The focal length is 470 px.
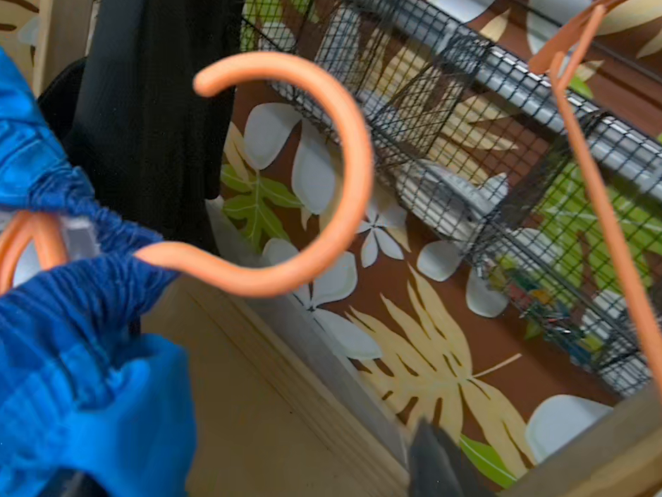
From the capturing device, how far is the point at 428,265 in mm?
601

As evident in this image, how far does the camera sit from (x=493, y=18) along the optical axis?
0.49 metres

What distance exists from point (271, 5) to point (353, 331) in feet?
1.44

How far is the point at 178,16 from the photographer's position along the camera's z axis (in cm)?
21.4

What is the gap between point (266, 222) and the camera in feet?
2.44

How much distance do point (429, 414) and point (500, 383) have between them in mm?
105

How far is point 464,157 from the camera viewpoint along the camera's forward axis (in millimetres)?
539

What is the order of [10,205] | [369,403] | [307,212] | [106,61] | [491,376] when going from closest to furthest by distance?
[10,205] → [106,61] → [491,376] → [369,403] → [307,212]

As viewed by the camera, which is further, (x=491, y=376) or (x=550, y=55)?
(x=491, y=376)

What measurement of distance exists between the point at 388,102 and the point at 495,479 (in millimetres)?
423

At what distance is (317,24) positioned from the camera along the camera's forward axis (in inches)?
23.30

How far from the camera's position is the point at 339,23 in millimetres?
574

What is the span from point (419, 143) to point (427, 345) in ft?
0.76

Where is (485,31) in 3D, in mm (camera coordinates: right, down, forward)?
(152, -206, 494)

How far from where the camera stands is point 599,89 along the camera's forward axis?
1.497 ft

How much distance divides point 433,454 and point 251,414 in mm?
469

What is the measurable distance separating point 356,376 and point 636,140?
41.9 cm

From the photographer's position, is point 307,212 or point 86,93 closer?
point 86,93

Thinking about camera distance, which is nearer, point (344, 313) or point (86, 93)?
point (86, 93)

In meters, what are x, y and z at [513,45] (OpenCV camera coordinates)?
(0.174, -0.187, 0.484)

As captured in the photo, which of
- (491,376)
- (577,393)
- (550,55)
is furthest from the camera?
(491,376)

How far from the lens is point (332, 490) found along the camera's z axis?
52.4cm

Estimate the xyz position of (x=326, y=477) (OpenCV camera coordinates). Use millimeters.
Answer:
(-11, 220, 530)
